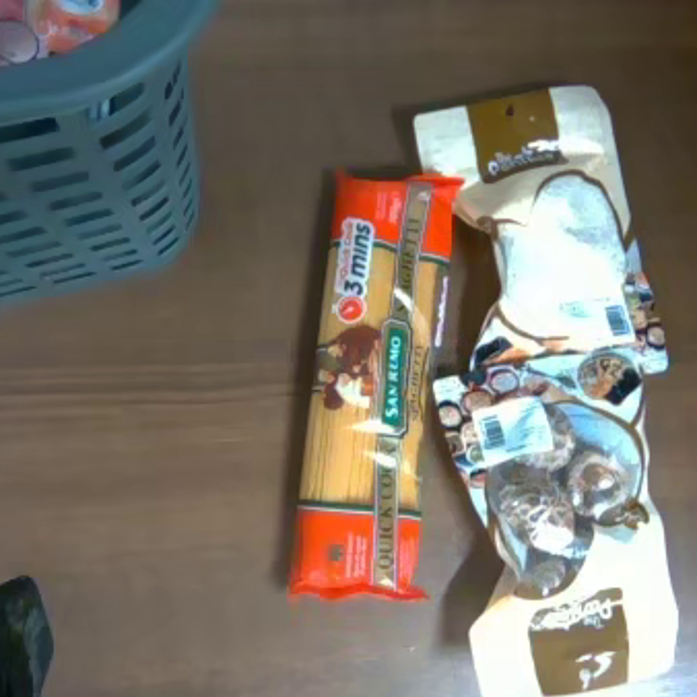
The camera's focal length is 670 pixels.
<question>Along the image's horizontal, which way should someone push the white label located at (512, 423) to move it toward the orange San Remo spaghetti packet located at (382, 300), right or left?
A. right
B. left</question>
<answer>B.</answer>
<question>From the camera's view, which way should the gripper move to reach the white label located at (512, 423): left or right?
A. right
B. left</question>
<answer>A.</answer>
